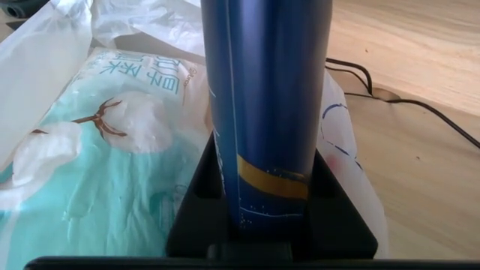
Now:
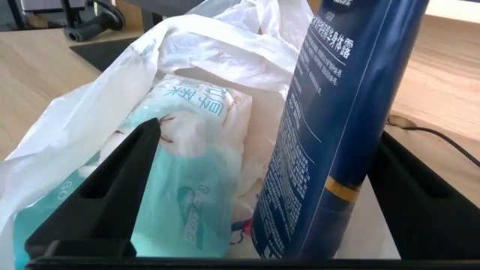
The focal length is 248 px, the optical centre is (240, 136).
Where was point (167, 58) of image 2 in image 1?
[102, 20]
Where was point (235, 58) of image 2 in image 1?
[189, 21]
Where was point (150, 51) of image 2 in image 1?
[79, 11]
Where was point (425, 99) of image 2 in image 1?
[410, 69]
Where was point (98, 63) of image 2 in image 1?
hidden
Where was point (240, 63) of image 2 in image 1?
[195, 27]
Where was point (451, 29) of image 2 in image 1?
out of view
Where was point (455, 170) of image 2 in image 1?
[441, 144]
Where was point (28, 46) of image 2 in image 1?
out of view
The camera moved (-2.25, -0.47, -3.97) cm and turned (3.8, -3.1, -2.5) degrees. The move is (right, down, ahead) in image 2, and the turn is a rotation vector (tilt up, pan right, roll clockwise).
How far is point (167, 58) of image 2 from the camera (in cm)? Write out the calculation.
Match in image 1: (102, 20)
Lens distortion: small
Corrected for the turn = (102, 20) rotated by (-3.8, 3.1, 2.5) degrees = (127, 37)
Parallax in x = 127 - 167 = -40 px
Pixels from centre = 127 - 240 = -113 px
Depth = (focal length * move right - pixels from centre * move ahead) / parallax = (248 * (-2.25) - (-113) * (-3.97)) / (-40) = (-558 - 448.61) / (-40) = -1006.61 / (-40) = 25.2 cm
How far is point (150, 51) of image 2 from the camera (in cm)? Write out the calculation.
Match in image 1: (79, 11)
Lens distortion: small
Corrected for the turn = (79, 11) rotated by (-3.8, 3.1, 2.5) degrees = (107, 28)
Parallax in x = 107 - 150 = -43 px
Pixels from centre = 107 - 240 = -133 px
Depth = (focal length * move right - pixels from centre * move ahead) / parallax = (248 * (-2.25) - (-133) * (-3.97)) / (-43) = (-558 - 528.01) / (-43) = -1086.01 / (-43) = 25.3 cm
